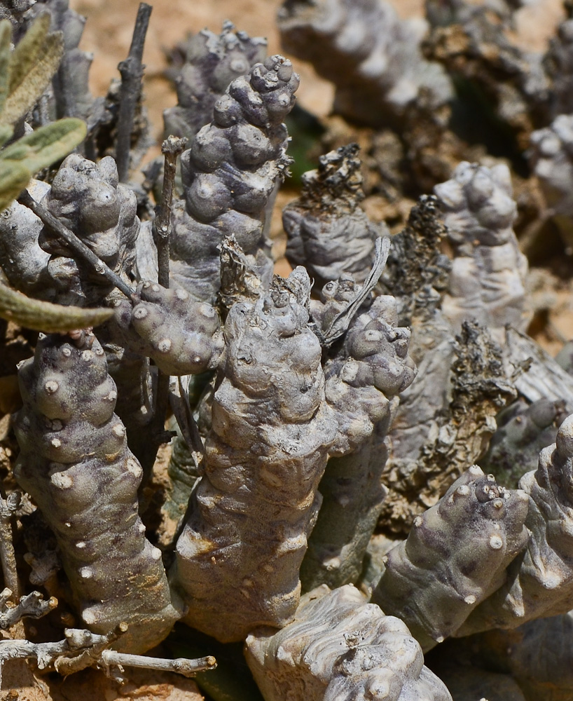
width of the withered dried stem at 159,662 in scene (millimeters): 2
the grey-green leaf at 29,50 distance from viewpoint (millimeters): 168
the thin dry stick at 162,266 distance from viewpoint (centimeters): 19.9
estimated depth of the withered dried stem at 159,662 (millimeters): 200
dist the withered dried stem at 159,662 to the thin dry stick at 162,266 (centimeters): 6.3
